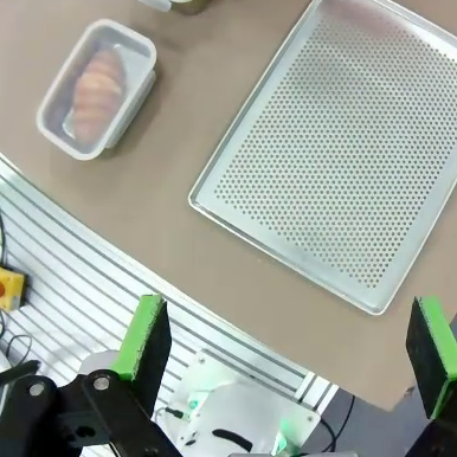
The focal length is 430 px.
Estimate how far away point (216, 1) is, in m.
0.615
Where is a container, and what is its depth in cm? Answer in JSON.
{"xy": [104, 36], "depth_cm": 57.8}
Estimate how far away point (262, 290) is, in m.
0.567
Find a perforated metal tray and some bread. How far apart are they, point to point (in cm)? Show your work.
Perforated metal tray: at (333, 172), depth ≈ 57.8 cm
Bread: at (98, 89), depth ≈ 56.7 cm
Difference across the image ≈ 35.6 cm
Depth difference = 57.8 − 56.7 = 1.1 cm
Straight-line distance = √(difference across the image² + depth difference²) = √(35.6² + 1.1²) = 35.6 cm
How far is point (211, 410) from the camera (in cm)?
59.6
